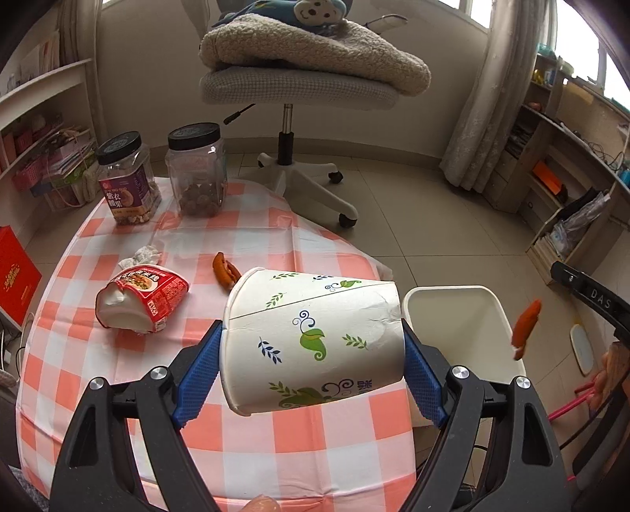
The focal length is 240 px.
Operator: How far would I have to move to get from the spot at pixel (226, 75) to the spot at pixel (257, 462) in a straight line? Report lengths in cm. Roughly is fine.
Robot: The distance is about 61 centimeters.
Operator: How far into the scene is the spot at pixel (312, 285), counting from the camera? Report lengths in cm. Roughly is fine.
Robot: The spot at pixel (312, 285) sits about 11 centimeters away.
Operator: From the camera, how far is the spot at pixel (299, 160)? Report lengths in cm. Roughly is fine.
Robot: Estimated at 119 centimeters.
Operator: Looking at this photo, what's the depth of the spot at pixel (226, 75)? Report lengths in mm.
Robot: Around 349 millimeters.
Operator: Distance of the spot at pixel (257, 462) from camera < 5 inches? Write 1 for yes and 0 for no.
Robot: 0
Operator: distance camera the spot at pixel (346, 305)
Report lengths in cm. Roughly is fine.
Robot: Depth: 10 centimeters.
